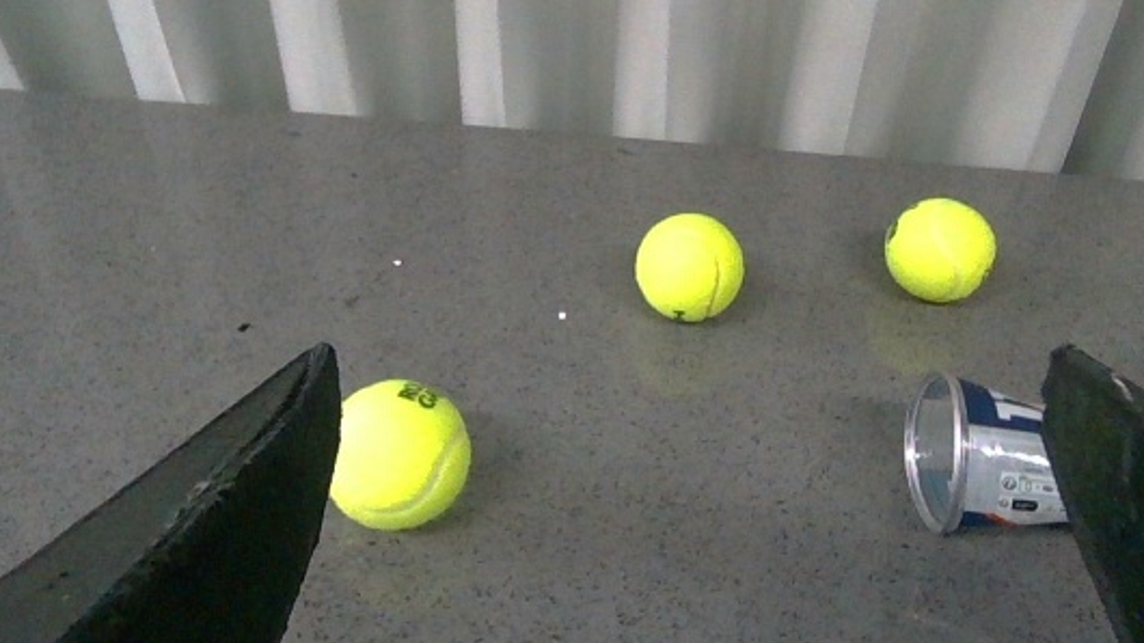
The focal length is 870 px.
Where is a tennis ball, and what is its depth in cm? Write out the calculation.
Position in the image: (402, 460)
Edge pixels: (392, 529), (413, 383)
Size in the image = √((413 - 392)² + (529 - 383)²) = 148 px
Actual size ≈ 6.4 cm
Depth = focal length · actual size / size in the image = 870 · 6.4 / 148 = 37.6 cm
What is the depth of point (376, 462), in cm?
37.5
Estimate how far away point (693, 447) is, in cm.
45.8
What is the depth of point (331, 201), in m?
0.647
